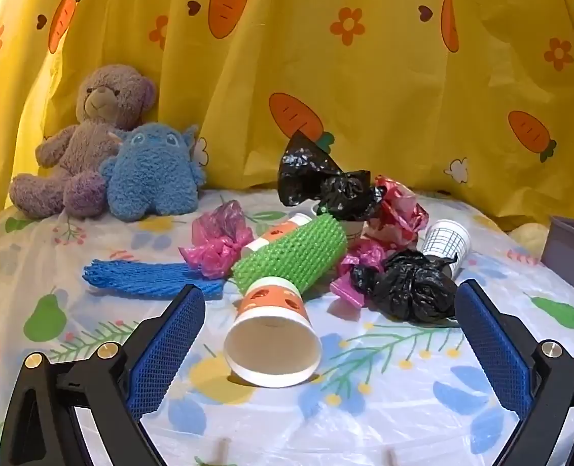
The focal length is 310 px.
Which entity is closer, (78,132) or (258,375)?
(258,375)

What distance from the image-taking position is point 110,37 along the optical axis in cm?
51.8

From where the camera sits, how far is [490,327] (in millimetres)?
74

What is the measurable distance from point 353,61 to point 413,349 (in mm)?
522

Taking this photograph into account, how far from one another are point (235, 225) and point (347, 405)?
24.5 cm

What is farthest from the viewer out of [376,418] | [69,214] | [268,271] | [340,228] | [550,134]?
[550,134]

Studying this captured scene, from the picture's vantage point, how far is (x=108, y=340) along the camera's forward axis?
24.5cm

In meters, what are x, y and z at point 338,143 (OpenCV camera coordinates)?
(0.106, -0.189, 0.623)

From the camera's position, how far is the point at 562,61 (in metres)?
0.41

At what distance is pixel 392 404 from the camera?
20.2cm

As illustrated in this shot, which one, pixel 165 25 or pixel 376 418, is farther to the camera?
pixel 165 25

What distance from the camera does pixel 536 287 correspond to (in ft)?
1.05

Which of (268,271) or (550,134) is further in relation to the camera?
(550,134)

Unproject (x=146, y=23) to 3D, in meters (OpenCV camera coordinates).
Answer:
(-0.337, -0.451, 0.522)

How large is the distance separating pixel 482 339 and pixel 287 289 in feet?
0.63

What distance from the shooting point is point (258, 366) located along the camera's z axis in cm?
22.1

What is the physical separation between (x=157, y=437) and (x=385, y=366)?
0.631 ft

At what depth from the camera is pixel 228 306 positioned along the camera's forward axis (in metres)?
0.32

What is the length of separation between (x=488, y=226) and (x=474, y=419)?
16.39 inches

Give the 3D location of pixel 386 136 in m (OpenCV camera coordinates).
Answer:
(0.193, -0.188, 0.559)

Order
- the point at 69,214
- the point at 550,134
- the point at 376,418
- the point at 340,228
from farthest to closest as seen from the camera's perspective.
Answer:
the point at 550,134
the point at 69,214
the point at 340,228
the point at 376,418

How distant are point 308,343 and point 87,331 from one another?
218mm

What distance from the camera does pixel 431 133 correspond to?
0.52m
